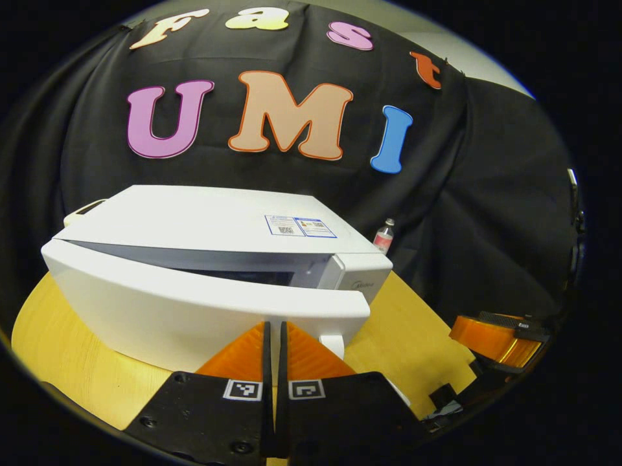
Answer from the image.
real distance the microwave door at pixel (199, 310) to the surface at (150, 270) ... 51 millimeters.
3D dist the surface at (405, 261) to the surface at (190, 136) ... 1002 millimeters.
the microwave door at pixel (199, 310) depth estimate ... 115 millimeters.
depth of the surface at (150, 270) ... 114 millimeters.
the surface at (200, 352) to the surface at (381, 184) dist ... 721 millimeters.
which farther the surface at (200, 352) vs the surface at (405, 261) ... The surface at (405, 261).
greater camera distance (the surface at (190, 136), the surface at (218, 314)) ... The surface at (190, 136).
